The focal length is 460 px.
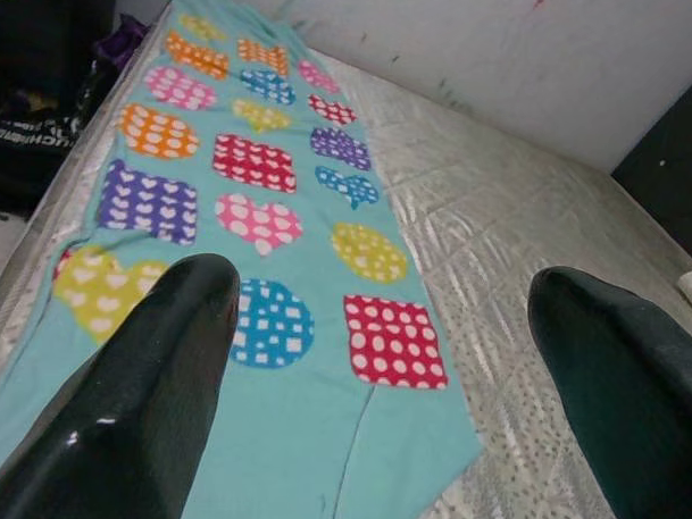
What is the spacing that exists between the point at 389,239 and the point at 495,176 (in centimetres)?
59.9

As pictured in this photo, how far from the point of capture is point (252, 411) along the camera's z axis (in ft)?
1.42

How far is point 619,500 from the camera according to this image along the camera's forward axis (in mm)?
72

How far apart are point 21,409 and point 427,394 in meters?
0.39

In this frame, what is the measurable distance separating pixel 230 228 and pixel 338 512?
36.5 cm

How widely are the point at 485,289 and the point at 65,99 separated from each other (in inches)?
39.82

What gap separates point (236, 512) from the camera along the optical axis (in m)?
0.36

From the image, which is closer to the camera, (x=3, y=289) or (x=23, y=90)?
(x=3, y=289)

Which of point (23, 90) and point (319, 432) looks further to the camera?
point (23, 90)

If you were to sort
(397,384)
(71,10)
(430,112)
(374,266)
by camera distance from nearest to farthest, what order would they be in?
(397,384) → (374,266) → (71,10) → (430,112)

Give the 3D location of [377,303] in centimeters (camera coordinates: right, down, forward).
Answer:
(4.4, 6.0, 62.1)

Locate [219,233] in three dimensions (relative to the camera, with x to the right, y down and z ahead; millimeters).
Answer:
(-161, -34, 593)

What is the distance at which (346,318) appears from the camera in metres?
0.57

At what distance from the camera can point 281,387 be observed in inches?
18.31

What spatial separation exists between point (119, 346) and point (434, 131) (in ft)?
4.22

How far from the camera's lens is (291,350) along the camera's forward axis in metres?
0.51

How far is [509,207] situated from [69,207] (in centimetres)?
91.0

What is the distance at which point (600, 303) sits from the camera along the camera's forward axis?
0.08 metres

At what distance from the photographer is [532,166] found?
4.705 ft

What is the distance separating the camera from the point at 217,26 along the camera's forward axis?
3.532 ft

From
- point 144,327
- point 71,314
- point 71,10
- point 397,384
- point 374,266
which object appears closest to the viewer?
point 144,327

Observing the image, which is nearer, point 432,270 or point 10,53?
point 432,270

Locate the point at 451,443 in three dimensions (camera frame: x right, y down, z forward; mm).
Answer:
(116, 202, 501)
